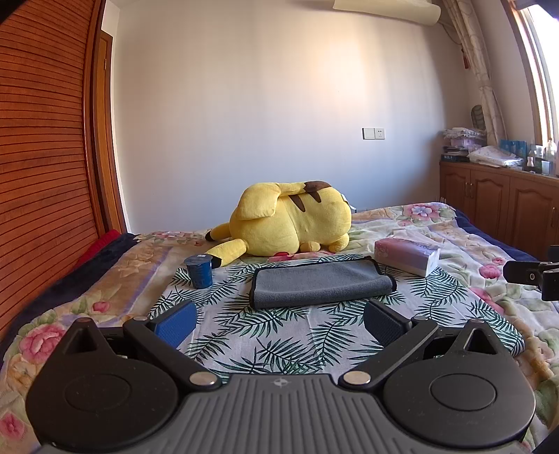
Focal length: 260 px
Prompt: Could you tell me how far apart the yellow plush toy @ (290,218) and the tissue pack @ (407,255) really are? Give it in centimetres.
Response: 35.9

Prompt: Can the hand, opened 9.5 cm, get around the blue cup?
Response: yes

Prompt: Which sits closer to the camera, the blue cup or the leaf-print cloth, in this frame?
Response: leaf-print cloth

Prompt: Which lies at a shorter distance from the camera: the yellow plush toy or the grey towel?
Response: grey towel

